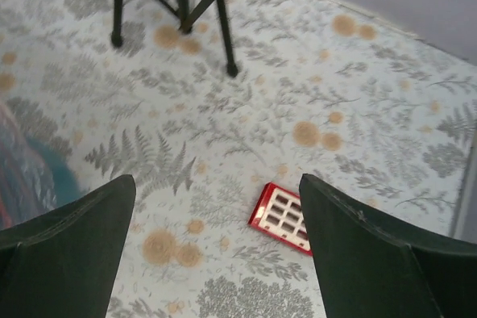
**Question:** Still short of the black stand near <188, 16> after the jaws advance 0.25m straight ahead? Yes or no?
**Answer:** Yes.

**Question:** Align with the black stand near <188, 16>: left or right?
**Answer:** Left.

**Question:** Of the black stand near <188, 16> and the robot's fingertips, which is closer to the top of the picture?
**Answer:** The black stand near <188, 16>.

